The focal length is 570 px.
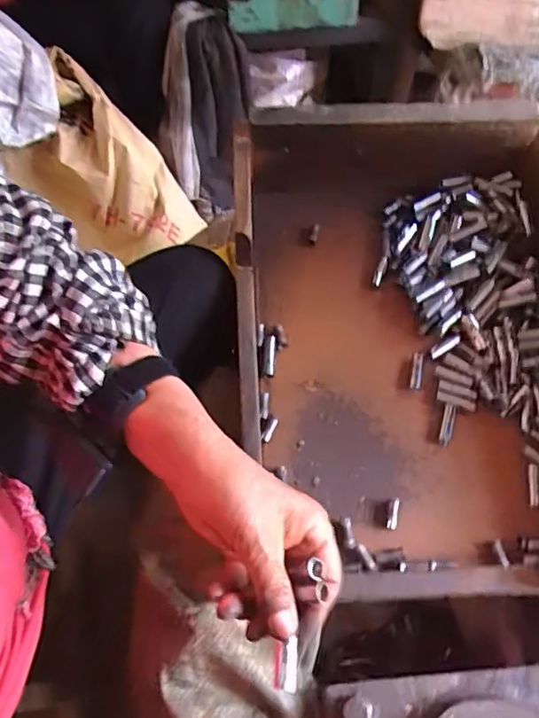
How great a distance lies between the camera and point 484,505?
0.501 metres

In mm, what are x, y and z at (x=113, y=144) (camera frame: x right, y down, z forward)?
(-224, -308, 812)

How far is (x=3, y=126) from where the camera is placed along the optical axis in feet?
2.506

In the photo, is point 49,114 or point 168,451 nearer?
point 168,451

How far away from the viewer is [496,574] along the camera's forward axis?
1.402ft

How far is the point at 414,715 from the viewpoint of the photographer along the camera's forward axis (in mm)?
399

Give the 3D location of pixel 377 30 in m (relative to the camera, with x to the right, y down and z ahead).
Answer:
(0.178, -0.542, 0.935)

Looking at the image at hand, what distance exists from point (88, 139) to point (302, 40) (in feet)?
1.283

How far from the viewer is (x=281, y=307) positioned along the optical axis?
604 mm

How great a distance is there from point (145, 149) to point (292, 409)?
547mm

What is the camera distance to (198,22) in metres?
0.894

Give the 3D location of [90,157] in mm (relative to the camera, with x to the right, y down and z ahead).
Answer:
(-260, -293, 824)

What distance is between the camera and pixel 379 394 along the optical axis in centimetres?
55.1

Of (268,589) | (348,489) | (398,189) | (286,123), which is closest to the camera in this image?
(268,589)

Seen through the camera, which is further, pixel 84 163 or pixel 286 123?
pixel 84 163

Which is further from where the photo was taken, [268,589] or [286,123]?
[286,123]

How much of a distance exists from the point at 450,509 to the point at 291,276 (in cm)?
28.7

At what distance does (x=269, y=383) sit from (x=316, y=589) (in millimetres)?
247

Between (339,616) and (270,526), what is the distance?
1.220ft

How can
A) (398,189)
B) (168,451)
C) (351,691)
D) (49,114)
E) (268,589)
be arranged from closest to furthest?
(268,589)
(168,451)
(351,691)
(398,189)
(49,114)

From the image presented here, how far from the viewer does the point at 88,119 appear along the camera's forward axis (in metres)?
0.851

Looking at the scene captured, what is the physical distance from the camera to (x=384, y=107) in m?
0.578

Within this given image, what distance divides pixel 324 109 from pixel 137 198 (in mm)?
354
